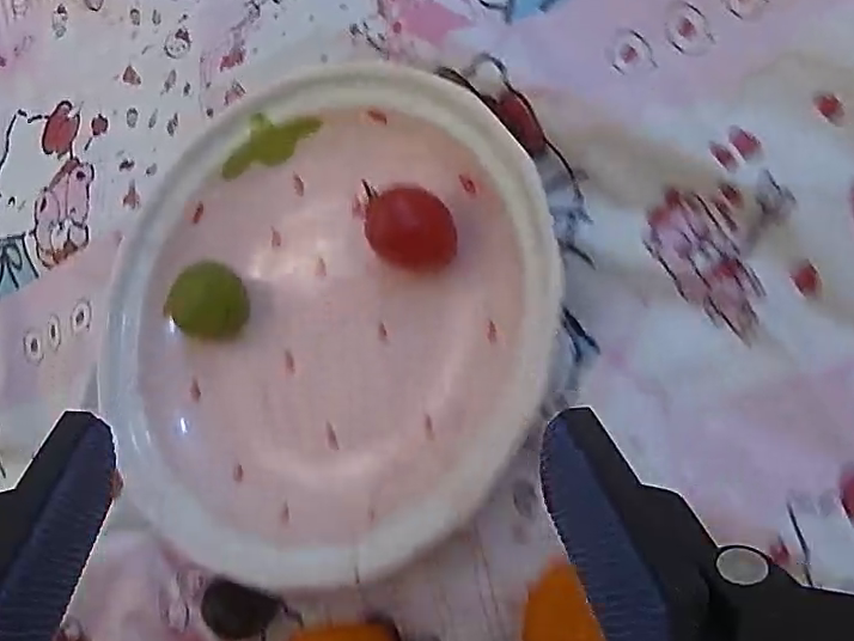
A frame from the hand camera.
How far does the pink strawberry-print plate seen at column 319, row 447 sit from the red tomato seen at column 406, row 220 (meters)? 0.091 m
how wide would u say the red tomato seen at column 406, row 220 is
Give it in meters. 0.031 m
